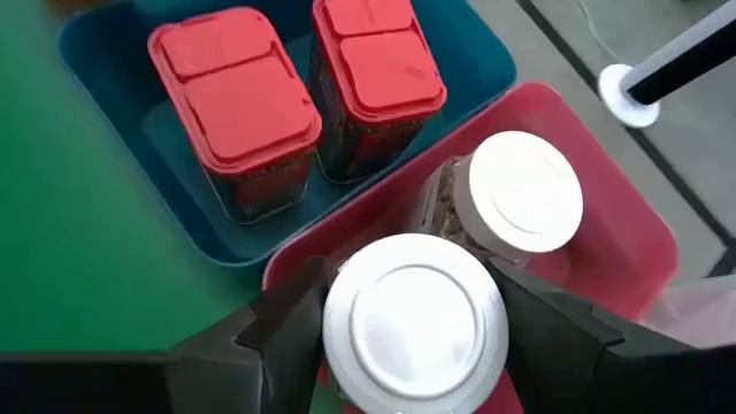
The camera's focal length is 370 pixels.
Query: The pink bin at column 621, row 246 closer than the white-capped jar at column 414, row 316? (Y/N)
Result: N.
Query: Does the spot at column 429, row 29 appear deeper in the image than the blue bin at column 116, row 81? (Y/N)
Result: Y.
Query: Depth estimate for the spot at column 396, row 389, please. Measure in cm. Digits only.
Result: 7.5
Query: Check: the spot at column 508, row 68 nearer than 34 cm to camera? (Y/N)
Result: Y.
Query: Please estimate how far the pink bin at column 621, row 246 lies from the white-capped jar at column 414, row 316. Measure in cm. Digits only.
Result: 17.2
